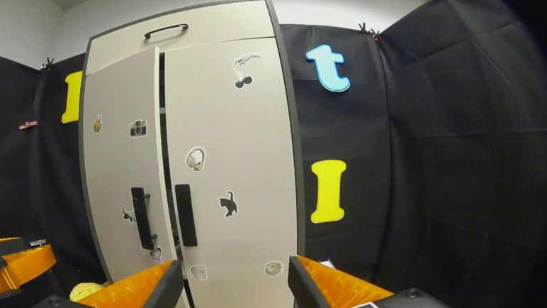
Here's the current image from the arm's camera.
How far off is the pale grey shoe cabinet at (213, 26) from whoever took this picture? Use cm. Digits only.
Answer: 46.3
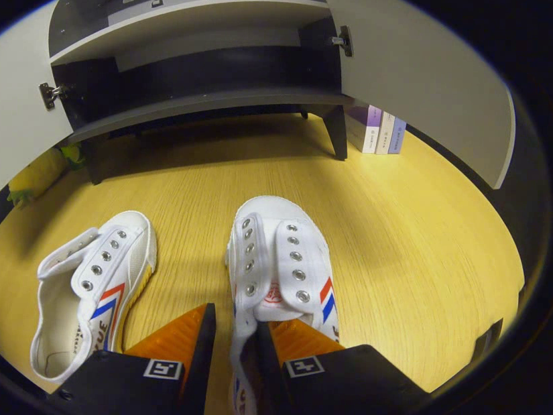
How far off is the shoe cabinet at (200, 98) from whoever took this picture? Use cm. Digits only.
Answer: 27.2
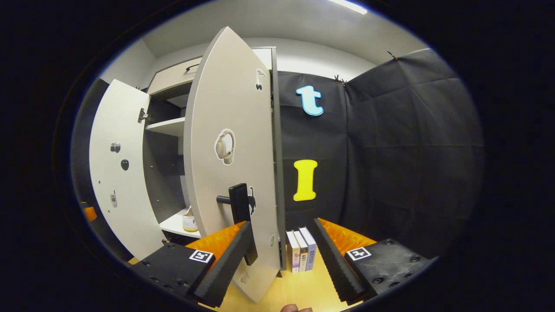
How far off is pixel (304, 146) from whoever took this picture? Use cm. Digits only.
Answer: 94.6
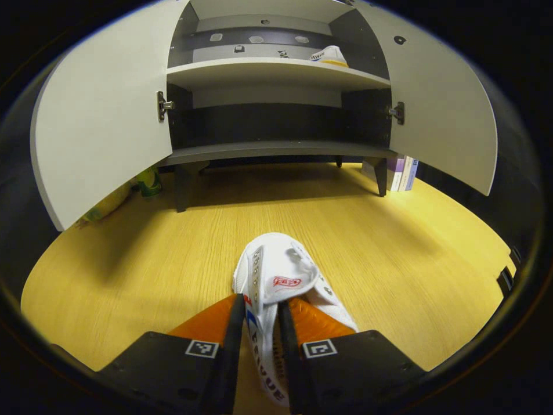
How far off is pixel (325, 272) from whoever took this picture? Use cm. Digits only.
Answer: 21.7
